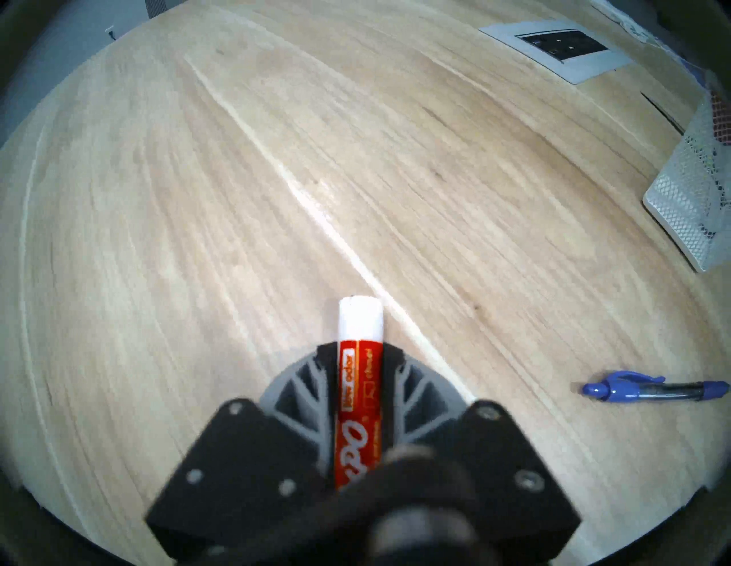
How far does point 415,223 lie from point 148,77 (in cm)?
31.2

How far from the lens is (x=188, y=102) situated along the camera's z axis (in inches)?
7.66

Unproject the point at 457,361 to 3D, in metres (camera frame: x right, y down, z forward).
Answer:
(0.040, 0.034, 0.117)

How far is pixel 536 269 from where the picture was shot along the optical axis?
133 mm

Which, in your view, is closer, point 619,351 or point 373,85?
point 619,351

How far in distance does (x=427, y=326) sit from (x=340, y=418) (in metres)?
0.054

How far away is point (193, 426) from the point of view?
106 millimetres

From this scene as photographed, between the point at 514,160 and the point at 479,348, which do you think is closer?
the point at 479,348

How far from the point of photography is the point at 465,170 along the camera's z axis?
0.159m

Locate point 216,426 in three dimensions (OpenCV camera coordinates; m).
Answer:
(-0.040, 0.039, 0.069)

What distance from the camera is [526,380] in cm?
11.3

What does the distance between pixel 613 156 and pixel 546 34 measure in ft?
0.742

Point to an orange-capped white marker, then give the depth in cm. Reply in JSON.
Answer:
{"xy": [359, 376], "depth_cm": 9.8}

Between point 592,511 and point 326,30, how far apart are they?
40.4 cm

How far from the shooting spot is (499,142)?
0.170 metres

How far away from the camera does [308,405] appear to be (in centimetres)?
8.0

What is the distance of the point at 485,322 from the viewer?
123mm

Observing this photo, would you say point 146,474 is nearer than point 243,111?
Yes
